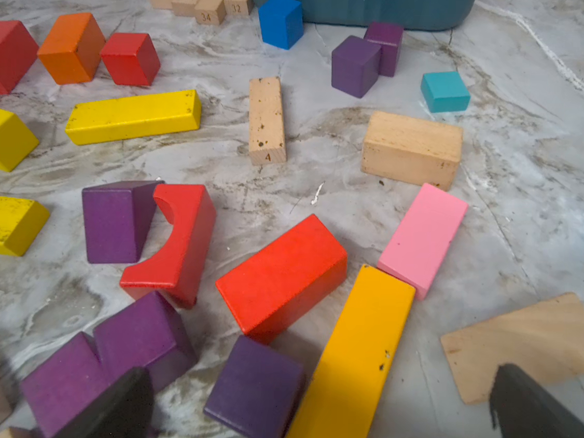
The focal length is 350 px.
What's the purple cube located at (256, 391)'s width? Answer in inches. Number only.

1.3

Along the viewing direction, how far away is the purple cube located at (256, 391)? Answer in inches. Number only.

5.5

